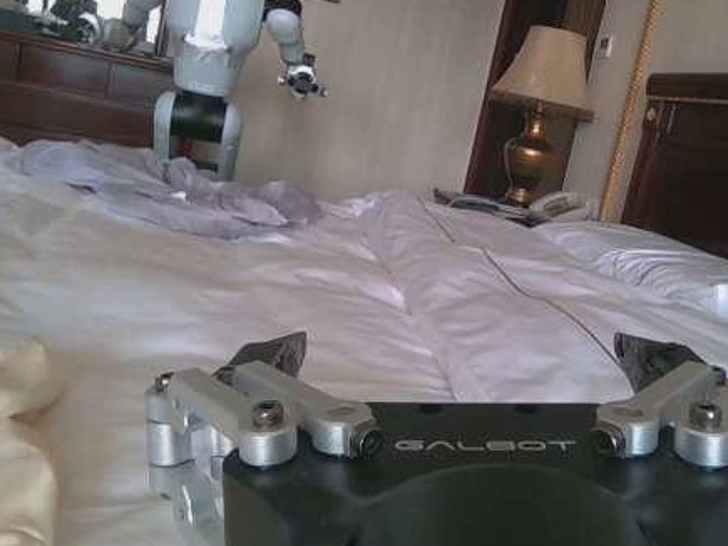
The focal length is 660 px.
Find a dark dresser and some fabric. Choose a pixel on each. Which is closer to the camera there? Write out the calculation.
Dark dresser: pixel (24, 86), depth ≈ 288.9 cm
Fabric: pixel (168, 195), depth ≈ 122.7 cm
Depths: 122.7 < 288.9
Closer: fabric
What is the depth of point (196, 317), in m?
0.757
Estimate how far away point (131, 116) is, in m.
3.049
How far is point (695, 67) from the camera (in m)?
2.151
